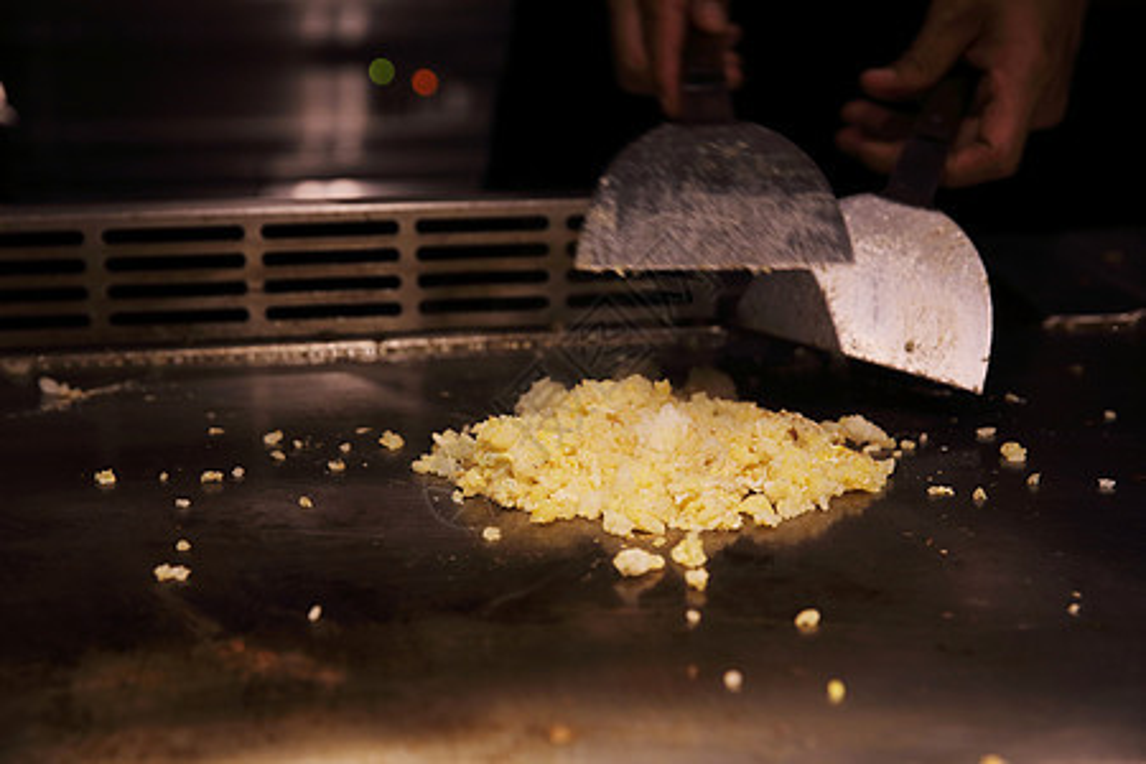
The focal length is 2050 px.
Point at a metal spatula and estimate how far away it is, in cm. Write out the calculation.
Pixel: (895, 273)
Edge pixels: (856, 357), (969, 80)
Apparent size = √((969 − 856)² + (357 − 80)²) = 299 px
True size ≈ 15.7 cm
Distance from the camera = focal length × true size ÷ apparent size = 2050 × 15.7 ÷ 299 = 107.6 cm
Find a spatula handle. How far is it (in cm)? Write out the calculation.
Pixel: (930, 141)
Edge pixels: (902, 202), (963, 70)
Apparent size = √((963 − 902)² + (202 − 70)²) = 145 px
True size ≈ 7.8 cm
Distance from the camera = focal length × true size ÷ apparent size = 2050 × 7.8 ÷ 145 = 110.3 cm
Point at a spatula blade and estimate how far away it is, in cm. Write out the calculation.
Pixel: (711, 205)
Edge pixels: (589, 207), (836, 202)
Apparent size = √((836 − 589)² + (207 − 202)²) = 247 px
True size ≈ 12.4 cm
Distance from the camera = focal length × true size ÷ apparent size = 2050 × 12.4 ÷ 247 = 102.9 cm
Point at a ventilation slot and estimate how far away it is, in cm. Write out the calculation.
Pixel: (174, 235)
Edge pixels: (105, 238), (240, 233)
Apparent size = √((240 − 105)² + (238 − 233)²) = 135 px
True size ≈ 7.7 cm
Distance from the camera = focal length × true size ÷ apparent size = 2050 × 7.7 ÷ 135 = 116.9 cm
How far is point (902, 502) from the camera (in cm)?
98.0
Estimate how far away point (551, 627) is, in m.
0.865
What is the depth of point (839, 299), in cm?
107.3
